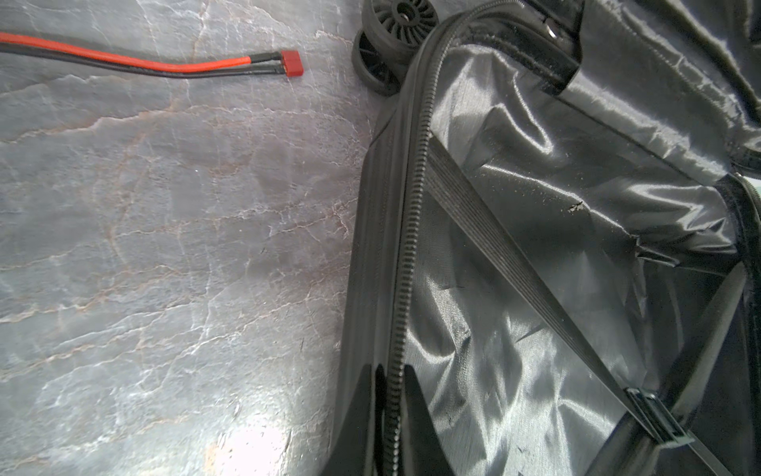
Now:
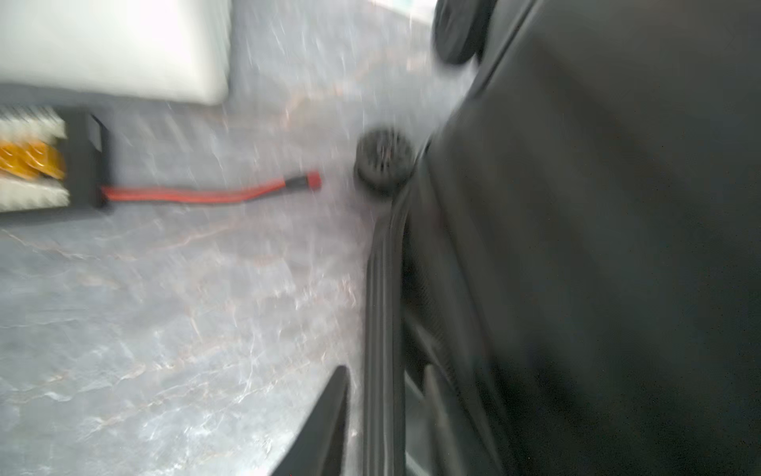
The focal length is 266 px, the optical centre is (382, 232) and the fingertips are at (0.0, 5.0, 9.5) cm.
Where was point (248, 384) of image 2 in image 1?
[205, 331]
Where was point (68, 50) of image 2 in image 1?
out of view
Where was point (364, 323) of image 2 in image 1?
[355, 254]
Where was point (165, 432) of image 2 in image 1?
[79, 395]
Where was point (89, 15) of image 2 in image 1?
out of view
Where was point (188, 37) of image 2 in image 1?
out of view
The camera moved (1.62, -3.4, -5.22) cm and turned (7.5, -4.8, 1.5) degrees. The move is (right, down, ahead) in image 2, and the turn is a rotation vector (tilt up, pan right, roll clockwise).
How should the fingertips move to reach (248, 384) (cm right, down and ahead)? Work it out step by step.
Match in image 1: (205, 331)
Lens distortion: small
Without the rotation = (205, 331) rotated by (-7.5, 4.8, -1.5) degrees = (229, 371)
Disparity in x = 229 − 248 = -19 px
Pixels from centre = 229 − 382 = -153 px
Depth = (focal length × move right − pixels from centre × move ahead) ÷ disparity = (266 × 1.62 − (-153) × (-5.22)) ÷ (-19) = (430.92 − 798.66) ÷ (-19) = -367.74 ÷ (-19) = 19.4 cm
Right of the camera ≈ -9.8 cm
Down from the camera ≈ 10.4 cm
Offset = (right, down, depth) − fingertips = (-9.8, 10.4, 19.4) − (0.0, 5.0, 9.5) = (-9.8, 5.4, 9.9) cm
Between the fingers? no
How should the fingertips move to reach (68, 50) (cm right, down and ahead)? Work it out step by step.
Match in image 1: out of view, so can't triangulate
Depth ≈ 15.7 cm
Right of the camera ≈ -18.7 cm
Down from the camera ≈ -10.1 cm
Offset = (right, down, depth) − fingertips = (-18.7, -10.1, 15.7) − (0.0, 5.0, 9.5) = (-18.7, -15.1, 6.2) cm
Between the fingers? no
